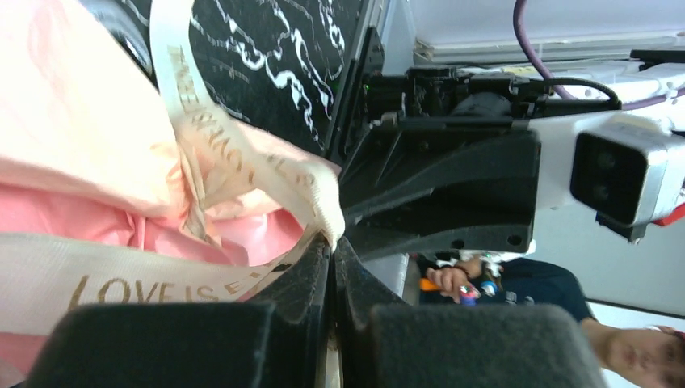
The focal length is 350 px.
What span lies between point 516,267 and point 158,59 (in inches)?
51.76

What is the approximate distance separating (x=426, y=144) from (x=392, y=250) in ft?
0.22

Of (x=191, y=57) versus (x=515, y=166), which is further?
(x=191, y=57)

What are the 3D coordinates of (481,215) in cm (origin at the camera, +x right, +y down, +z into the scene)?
(8.8, 1.1, 20.9)

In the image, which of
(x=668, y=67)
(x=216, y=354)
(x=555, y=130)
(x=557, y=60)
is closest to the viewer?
(x=216, y=354)

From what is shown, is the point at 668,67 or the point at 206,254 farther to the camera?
the point at 668,67

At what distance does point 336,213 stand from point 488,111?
184 mm

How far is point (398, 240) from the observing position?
0.20 metres

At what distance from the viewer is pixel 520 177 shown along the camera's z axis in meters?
0.19

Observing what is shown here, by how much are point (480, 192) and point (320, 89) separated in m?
0.23

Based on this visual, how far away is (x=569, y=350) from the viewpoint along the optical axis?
3.1 cm

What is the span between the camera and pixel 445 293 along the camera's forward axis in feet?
3.90

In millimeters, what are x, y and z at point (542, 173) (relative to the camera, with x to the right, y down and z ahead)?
(116, -14, 195)

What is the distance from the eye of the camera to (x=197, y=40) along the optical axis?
0.718ft

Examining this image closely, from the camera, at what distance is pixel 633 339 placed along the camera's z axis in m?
0.94

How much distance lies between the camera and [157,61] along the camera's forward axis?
18.7 centimetres

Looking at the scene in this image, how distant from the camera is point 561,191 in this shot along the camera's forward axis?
0.657 feet

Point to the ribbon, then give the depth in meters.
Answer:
(194,105), 0.193 meters
